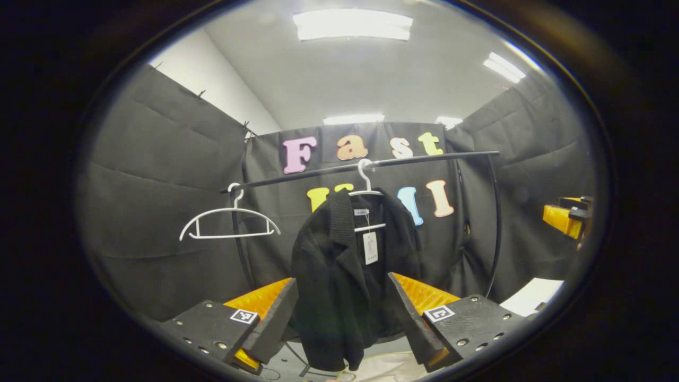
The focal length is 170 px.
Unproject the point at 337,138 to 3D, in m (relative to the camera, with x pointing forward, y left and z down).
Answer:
(1.350, 0.011, -0.516)

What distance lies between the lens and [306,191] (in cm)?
119.6

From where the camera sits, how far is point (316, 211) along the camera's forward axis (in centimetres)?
35.8

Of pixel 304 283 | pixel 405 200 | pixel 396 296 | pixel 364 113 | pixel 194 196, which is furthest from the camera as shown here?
pixel 364 113

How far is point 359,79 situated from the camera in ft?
5.968

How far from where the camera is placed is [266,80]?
1757 millimetres

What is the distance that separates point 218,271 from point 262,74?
102.67 inches

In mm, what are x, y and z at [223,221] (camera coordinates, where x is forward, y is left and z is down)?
(985, 819, 227)

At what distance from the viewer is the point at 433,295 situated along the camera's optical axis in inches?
3.53

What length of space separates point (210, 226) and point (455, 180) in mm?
1696

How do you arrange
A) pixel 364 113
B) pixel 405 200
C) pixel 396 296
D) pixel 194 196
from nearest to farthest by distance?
pixel 396 296
pixel 194 196
pixel 405 200
pixel 364 113

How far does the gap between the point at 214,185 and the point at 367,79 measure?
7.424 ft

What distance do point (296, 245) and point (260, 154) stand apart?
1.293 meters

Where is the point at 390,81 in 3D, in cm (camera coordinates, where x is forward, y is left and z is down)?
(176.7, -69.8, -172.2)

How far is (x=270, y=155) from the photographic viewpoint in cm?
133.3

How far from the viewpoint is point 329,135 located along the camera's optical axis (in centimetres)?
136.4

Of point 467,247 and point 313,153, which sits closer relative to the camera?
point 467,247

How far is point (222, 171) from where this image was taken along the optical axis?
1.026 meters

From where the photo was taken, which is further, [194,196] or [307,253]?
[194,196]

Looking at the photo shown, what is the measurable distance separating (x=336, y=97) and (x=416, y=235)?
8.309 ft

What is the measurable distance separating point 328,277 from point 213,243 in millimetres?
976

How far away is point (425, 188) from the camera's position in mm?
1044
